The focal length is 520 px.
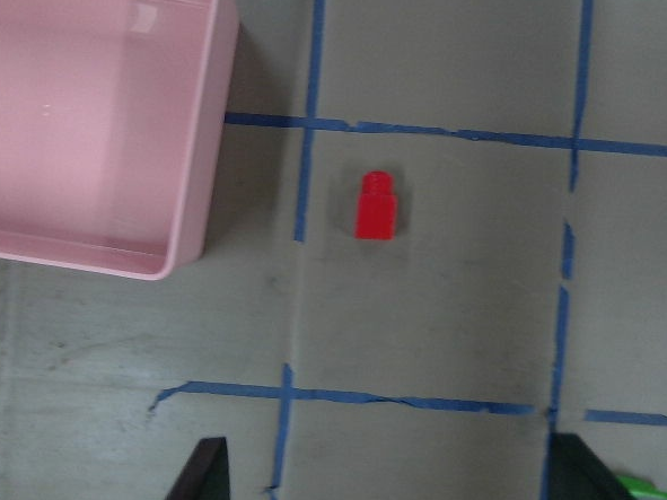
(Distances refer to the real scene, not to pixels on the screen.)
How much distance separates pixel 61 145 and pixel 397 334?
341 mm

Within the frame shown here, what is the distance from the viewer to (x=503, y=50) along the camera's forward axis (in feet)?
1.501

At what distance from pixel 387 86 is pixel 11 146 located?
1.102ft

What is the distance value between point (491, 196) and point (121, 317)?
346mm

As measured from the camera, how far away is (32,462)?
1.547ft

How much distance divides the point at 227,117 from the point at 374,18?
0.513ft

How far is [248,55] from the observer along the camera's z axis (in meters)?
0.464

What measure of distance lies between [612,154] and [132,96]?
0.427 m

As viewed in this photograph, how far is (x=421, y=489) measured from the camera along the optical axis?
1.519 feet

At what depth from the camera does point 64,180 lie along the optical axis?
468mm

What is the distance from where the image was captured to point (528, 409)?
0.460 meters

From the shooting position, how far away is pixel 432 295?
461mm

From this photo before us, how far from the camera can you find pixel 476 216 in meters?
0.459

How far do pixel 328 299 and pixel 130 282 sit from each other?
17.7 cm

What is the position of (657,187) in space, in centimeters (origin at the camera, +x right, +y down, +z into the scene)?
(28.8, -5.5, 45.4)

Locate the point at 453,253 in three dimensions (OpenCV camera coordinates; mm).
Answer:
(106, 3, 461)

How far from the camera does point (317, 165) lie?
463mm

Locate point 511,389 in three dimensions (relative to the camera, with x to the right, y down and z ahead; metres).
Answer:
(0.159, 0.125, 0.460)
